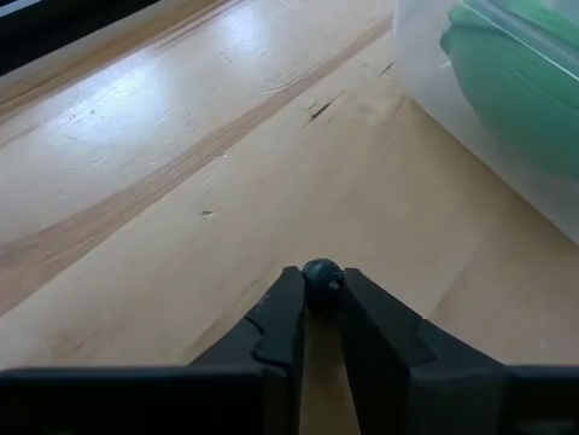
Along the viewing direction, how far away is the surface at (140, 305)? 11.3 cm.
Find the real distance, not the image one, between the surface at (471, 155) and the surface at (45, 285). 15.2 cm.
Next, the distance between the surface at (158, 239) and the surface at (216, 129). 5.0 cm.
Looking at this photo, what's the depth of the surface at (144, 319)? 11.1 cm.
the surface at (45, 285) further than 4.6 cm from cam Yes.
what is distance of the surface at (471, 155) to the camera 14.8 cm.
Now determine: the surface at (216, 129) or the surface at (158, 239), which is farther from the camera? The surface at (216, 129).
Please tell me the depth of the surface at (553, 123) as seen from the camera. 11.4 cm.
